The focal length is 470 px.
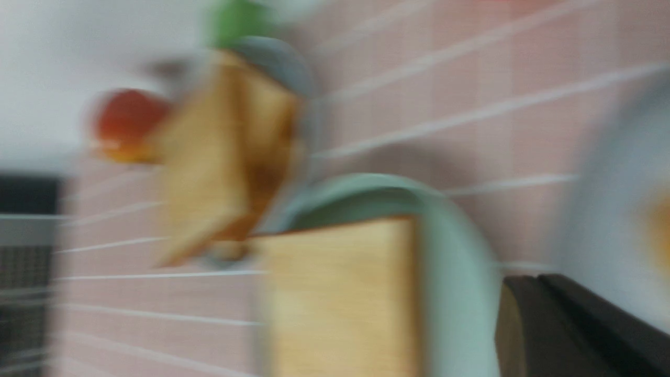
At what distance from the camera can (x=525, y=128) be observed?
23.1 centimetres

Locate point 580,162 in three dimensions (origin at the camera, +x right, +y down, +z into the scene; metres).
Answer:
(0.104, -0.015, 0.210)

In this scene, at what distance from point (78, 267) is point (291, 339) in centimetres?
54.8

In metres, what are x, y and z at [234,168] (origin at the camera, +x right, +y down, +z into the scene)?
(-0.077, -0.020, 0.329)

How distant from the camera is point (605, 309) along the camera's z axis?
83mm

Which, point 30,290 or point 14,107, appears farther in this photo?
point 30,290

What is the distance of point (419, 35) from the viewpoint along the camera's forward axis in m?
0.287

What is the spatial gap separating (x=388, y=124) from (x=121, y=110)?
31.2 centimetres

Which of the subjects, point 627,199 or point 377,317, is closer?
point 627,199

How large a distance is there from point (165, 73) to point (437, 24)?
0.353m

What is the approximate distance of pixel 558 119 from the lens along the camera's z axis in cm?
22.0

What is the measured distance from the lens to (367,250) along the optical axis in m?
0.255

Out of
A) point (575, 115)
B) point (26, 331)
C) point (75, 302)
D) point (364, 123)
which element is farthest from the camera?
point (26, 331)

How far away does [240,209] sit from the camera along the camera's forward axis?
32.0 centimetres

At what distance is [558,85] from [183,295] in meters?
0.378

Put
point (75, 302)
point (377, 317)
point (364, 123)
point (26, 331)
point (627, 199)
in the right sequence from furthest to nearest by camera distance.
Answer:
point (26, 331) → point (75, 302) → point (364, 123) → point (377, 317) → point (627, 199)

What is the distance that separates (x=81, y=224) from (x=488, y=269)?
2.196 ft

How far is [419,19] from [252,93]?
5.14 inches

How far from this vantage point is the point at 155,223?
0.525 metres

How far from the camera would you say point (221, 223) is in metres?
0.324

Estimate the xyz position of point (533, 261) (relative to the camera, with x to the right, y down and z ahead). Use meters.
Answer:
(0.086, 0.029, 0.218)

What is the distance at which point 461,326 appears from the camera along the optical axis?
0.793 feet

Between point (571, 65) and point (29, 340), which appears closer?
point (571, 65)
